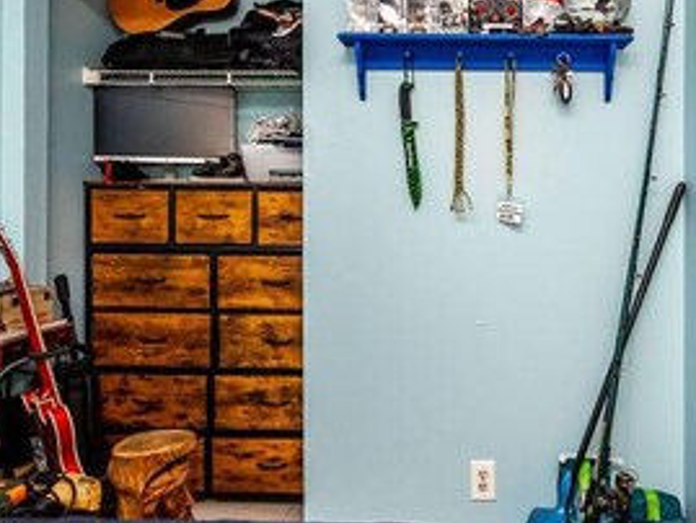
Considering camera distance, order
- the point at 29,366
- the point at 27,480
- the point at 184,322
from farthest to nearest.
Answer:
the point at 184,322
the point at 29,366
the point at 27,480

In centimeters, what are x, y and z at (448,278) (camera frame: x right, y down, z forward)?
(34, 6, 248)

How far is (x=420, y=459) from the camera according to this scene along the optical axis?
2475mm

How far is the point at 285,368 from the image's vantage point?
2893 millimetres

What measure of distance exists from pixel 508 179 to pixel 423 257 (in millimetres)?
382

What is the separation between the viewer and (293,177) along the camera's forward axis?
9.77 feet

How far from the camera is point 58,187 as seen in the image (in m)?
2.91

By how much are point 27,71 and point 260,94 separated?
0.99 metres

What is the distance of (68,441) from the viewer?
2212 mm

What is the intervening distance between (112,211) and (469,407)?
1592 millimetres

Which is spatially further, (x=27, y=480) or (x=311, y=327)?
(x=311, y=327)

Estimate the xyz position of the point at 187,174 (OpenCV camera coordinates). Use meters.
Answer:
(-0.69, -0.37, 3.25)

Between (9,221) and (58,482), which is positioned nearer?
(58,482)

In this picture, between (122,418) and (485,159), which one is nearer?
(485,159)

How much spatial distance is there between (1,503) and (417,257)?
1404mm

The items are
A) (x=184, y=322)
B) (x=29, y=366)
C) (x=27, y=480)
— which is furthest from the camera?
(x=184, y=322)

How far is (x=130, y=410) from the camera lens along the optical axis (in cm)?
295

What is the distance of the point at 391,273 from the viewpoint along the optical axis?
2485 millimetres

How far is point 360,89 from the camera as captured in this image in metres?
2.45

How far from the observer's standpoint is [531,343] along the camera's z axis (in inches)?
96.6

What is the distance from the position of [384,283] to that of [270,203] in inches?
26.5

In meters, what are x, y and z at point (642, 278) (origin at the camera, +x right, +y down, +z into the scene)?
(0.95, 0.06, 2.35)

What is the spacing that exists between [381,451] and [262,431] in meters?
0.62
